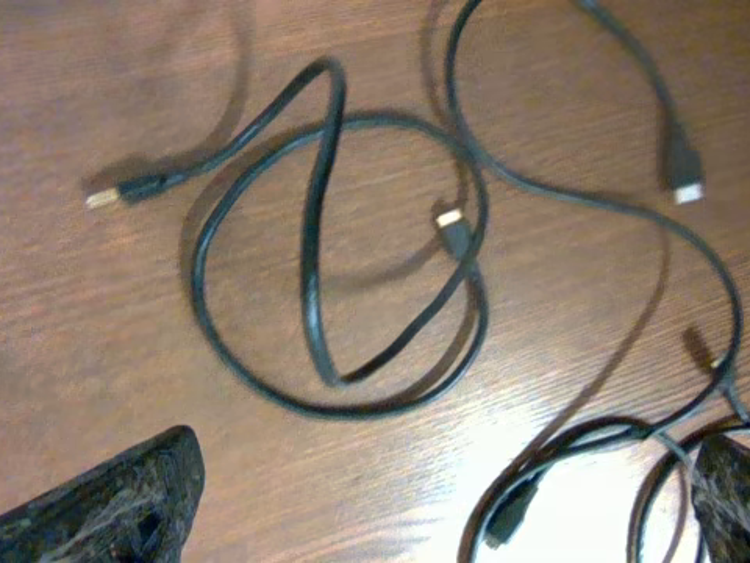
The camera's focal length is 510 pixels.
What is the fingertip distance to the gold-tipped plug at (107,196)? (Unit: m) 0.232 metres.
